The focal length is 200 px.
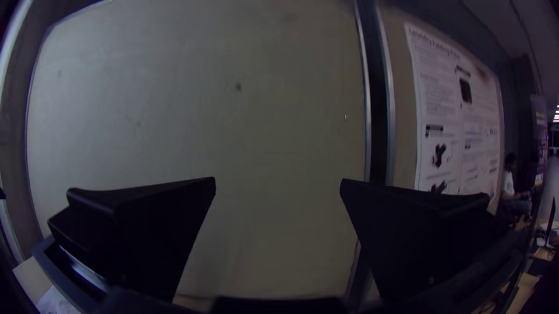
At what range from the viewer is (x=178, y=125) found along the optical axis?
1.593 ft

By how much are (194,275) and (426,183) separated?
84.2cm

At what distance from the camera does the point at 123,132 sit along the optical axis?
455 mm

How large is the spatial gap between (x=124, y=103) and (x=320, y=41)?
621 mm

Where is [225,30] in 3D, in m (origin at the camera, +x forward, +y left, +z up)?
(0.517, 0.154, 0.299)

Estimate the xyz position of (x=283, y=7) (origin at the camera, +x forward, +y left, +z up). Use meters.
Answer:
(0.548, -0.017, 0.398)

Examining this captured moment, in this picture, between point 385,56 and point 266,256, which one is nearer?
point 266,256

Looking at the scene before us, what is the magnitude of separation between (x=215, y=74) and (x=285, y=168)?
0.315 meters

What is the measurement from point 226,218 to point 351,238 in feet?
1.270

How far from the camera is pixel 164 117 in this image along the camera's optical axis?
0.480 m

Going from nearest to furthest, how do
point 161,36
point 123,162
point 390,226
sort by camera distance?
1. point 390,226
2. point 123,162
3. point 161,36

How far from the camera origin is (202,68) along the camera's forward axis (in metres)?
0.502

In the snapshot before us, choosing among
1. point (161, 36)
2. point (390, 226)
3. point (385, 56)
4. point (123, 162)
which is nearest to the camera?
point (390, 226)

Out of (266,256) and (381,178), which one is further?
(381,178)

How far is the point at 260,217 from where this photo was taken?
0.502 meters

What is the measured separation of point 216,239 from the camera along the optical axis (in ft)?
1.578

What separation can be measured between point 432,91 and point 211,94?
764mm

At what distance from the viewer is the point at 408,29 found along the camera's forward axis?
0.578 metres

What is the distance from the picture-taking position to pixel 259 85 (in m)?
0.521

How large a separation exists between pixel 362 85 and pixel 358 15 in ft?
0.896

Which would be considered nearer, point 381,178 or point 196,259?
point 196,259

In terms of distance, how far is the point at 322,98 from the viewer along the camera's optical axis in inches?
21.40

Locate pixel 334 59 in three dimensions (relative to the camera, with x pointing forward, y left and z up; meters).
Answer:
(0.557, -0.168, 0.220)
